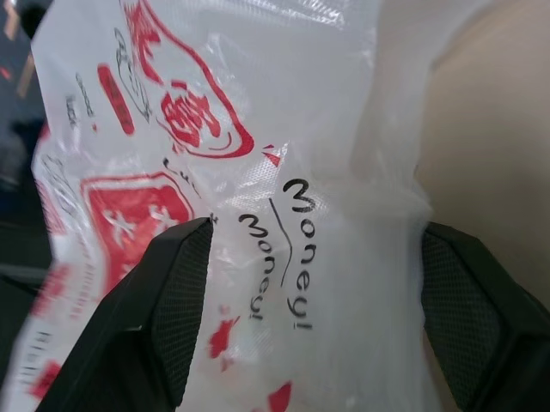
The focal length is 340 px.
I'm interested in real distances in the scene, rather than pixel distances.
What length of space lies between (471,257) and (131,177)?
6.41 inches

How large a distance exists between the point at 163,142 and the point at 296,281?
0.089m

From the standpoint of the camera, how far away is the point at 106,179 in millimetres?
192

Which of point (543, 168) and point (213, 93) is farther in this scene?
point (213, 93)

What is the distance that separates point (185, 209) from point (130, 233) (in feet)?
0.173

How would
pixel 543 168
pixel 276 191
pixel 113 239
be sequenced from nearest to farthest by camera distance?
pixel 543 168 < pixel 276 191 < pixel 113 239

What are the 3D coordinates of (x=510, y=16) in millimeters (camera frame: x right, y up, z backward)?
(66, 53, -93)

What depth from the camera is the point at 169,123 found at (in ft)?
0.470

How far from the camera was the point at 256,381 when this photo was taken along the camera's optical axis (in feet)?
0.377

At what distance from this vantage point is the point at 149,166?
16.8 cm

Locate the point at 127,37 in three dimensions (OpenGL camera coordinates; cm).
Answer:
(-6.1, 7.1, -13.9)

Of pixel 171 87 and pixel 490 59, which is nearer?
pixel 490 59

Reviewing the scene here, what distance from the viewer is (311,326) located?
0.336 ft

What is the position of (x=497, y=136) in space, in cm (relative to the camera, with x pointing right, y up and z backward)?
(5.9, 1.9, -8.9)

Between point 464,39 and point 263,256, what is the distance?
0.092 m

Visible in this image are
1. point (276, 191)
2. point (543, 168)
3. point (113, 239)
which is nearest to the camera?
point (543, 168)

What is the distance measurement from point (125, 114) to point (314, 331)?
0.445 ft

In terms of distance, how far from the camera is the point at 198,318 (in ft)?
0.289

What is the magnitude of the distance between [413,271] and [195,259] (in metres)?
0.056

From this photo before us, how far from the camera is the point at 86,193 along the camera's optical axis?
0.660ft

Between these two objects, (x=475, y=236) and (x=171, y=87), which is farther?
(x=171, y=87)

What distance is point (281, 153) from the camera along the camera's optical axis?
109 millimetres

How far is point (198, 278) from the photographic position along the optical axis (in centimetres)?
8.7
